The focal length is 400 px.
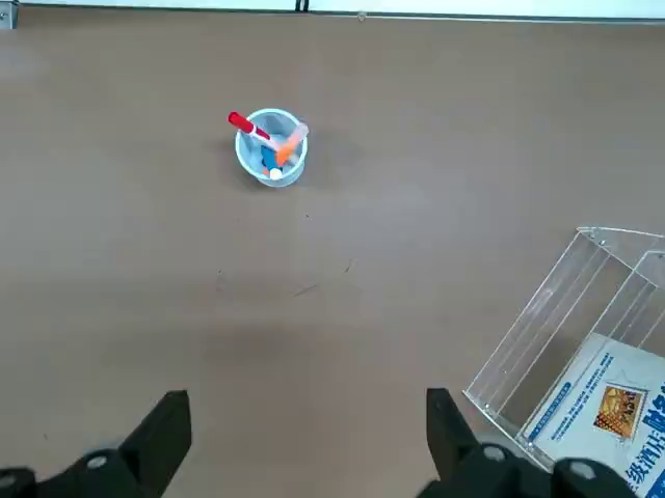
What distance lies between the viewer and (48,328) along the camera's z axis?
1.963 ft

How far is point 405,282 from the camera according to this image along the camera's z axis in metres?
0.615

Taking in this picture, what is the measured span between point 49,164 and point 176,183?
0.190 metres

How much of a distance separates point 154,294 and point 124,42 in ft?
1.246

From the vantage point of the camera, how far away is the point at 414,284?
615mm

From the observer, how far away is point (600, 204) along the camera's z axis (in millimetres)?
622

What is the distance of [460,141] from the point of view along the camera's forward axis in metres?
0.613

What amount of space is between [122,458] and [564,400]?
0.561m

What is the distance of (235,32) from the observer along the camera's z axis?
0.600m

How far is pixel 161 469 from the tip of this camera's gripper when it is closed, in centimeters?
5.7

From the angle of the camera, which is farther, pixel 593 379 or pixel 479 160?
pixel 479 160

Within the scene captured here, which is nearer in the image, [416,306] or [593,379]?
[593,379]

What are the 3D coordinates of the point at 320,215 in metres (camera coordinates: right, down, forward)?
(-0.020, -0.054, 0.609)

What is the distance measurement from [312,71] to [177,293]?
0.392 m

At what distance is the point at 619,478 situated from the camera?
3.36 inches

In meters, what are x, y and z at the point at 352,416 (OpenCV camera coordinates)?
(0.029, 0.255, 0.616)

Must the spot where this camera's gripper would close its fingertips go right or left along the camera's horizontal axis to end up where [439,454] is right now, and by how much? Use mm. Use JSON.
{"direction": "right", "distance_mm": 40}

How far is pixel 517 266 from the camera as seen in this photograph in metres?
0.620

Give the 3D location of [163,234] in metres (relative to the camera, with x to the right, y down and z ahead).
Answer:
(-0.255, -0.024, 0.602)

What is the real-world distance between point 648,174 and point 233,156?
64.3 cm

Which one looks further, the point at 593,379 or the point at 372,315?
the point at 372,315

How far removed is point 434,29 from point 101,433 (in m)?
0.796

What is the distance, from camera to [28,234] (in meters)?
0.595

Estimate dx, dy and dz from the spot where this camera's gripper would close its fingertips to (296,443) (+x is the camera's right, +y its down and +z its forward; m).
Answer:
(-0.049, 0.241, 0.458)

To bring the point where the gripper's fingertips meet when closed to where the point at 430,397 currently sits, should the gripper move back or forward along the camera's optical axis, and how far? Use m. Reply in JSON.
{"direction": "back", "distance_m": 0.025}
